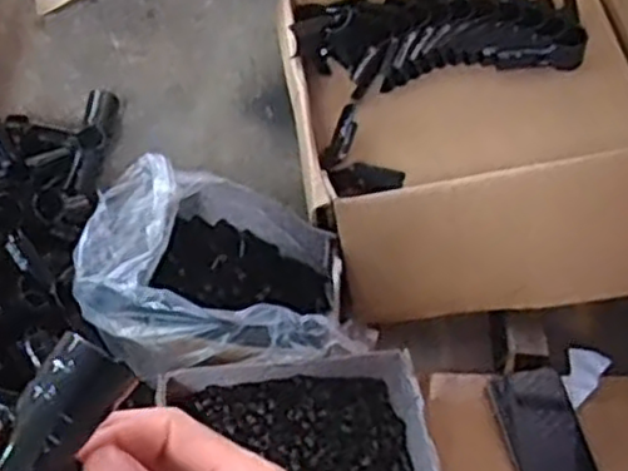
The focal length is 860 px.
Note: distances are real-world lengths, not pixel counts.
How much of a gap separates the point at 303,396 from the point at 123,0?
56.0 centimetres

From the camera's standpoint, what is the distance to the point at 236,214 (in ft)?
2.684

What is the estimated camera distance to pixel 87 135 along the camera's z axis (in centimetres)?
86.3

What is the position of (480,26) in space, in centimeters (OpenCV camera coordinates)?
(16.0, -20.4, 86.1)

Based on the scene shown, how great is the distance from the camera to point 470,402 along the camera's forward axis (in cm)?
79.9

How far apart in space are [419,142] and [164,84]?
300mm

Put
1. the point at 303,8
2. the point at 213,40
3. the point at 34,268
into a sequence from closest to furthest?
the point at 34,268 → the point at 303,8 → the point at 213,40

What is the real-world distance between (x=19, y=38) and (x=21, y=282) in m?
0.415

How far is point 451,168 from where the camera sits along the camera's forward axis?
33.03 inches

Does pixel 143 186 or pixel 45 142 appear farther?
pixel 45 142

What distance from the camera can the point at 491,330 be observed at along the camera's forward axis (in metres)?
0.848

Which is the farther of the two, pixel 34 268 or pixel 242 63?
pixel 242 63

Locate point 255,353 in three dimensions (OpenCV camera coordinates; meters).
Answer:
(-0.049, 0.095, 0.693)

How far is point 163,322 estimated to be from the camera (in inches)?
26.40

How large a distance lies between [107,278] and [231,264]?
14.0 cm

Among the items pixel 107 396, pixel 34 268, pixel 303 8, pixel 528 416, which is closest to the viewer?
pixel 107 396

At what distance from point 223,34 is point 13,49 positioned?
0.247m

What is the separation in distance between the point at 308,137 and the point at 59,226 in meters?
0.241

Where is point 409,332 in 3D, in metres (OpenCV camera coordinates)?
(0.090, 0.094, 0.849)

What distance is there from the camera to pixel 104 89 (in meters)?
0.933

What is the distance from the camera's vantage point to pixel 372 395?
753mm

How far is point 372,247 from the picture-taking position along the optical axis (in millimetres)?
767
